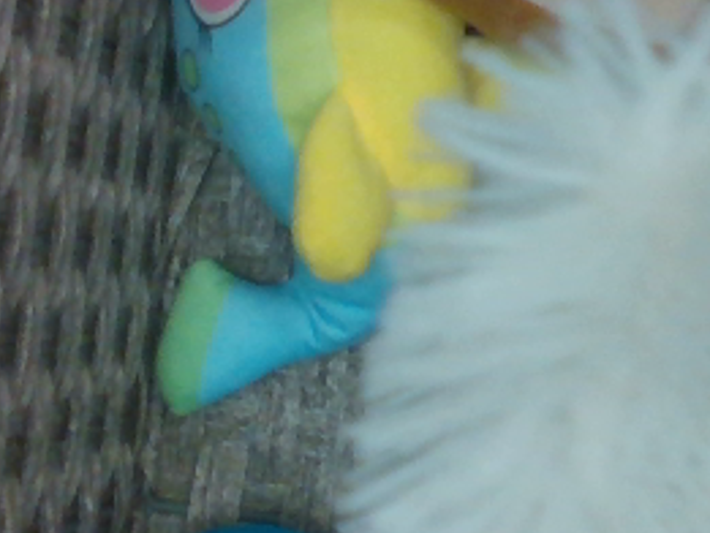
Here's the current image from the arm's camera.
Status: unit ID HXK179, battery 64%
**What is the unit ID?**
The unit ID is HXK179.

**How much distance separates the camera from the surface at (208, 392)? Roughly is fine. Tell me briefly.**
Somewhere near 44 centimetres.

**How much distance separates the camera from the yellow-and-blue toy at pixel (325, 85)? Roughly is fine. Use a full sentence.**
The camera is 40 centimetres from the yellow-and-blue toy at pixel (325, 85).

**How far off is the surface at (243, 61) from whoever took this picture? Roughly is fine. Tell me briefly.**
It's 41 centimetres away.

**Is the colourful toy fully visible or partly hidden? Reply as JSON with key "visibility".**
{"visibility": "partly hidden"}

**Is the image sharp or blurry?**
Somewhat blurry

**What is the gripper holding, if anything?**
No gripper or grasp is clearly visible

